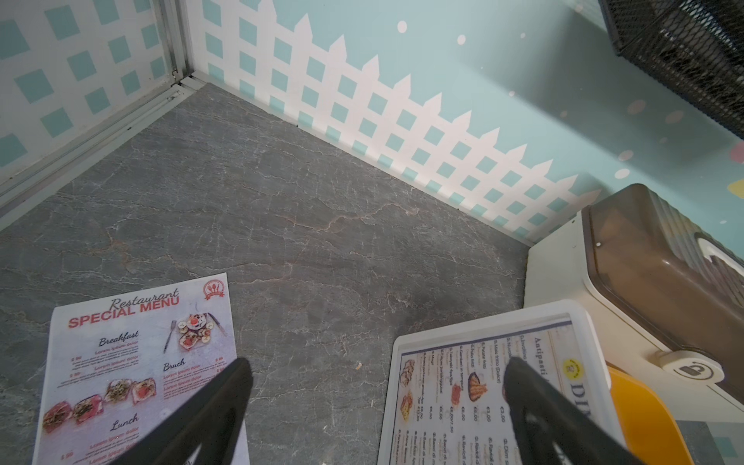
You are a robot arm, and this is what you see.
hand lateral shift for the menu seen at (138, 347) ... Left: 0.227 meters.
camera depth of the menu seen at (138, 347) ... 0.249 meters.
